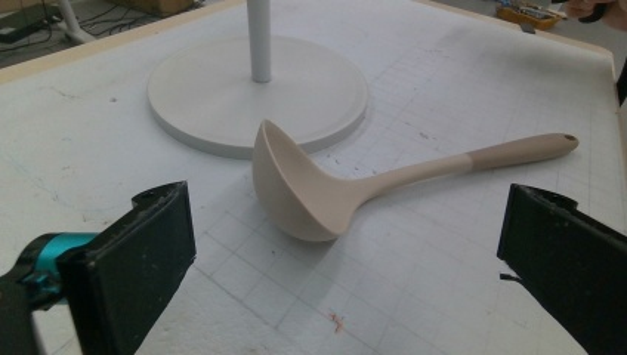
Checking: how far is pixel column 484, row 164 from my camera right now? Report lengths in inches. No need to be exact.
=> The camera is 10 in from pixel column 484, row 164.
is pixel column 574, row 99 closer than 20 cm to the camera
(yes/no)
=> no
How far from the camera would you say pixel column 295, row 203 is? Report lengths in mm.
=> Approximately 162 mm.
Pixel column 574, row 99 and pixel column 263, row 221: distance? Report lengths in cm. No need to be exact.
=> Estimated: 39 cm.
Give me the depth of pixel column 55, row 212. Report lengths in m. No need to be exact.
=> It's about 0.20 m away.
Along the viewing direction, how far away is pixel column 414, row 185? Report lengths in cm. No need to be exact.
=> Pixel column 414, row 185 sits about 25 cm away.
